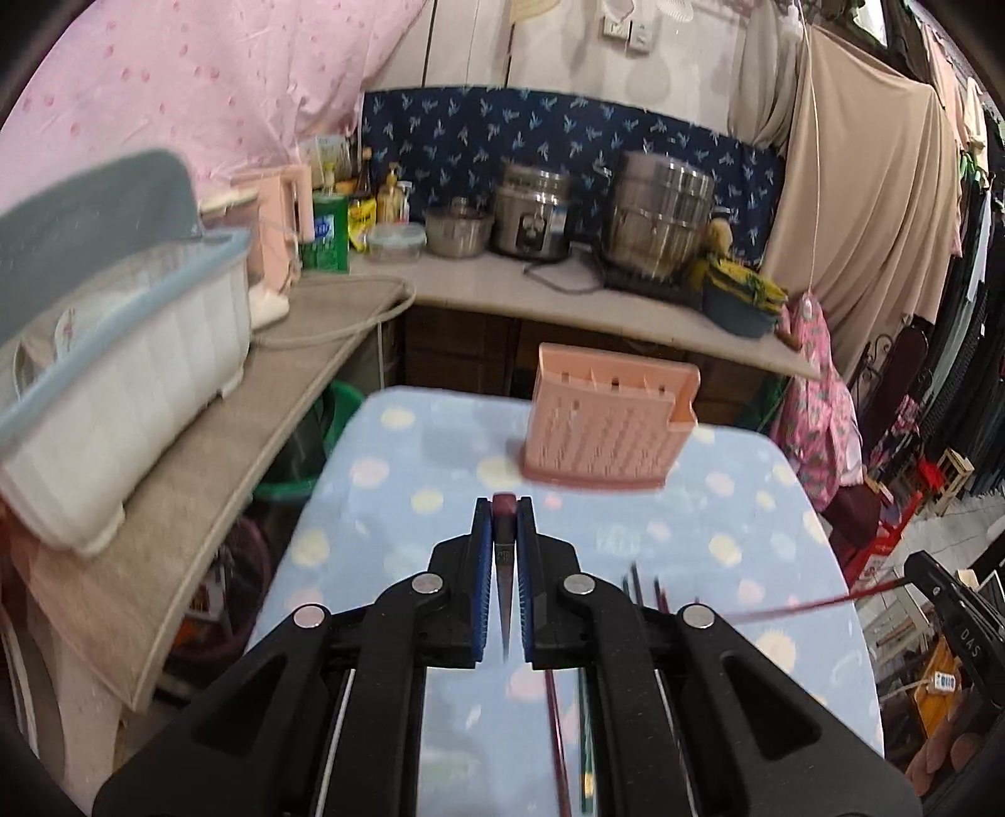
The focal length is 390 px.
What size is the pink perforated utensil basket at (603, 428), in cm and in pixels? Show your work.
Real size ≈ 15.8 cm
Edge pixels: (601, 489), (621, 354)
Apparent size = sqrt((621 - 601)^2 + (489 - 354)^2) = 136 px
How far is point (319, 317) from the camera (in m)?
0.578
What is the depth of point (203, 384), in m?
0.328
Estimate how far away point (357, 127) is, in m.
0.994
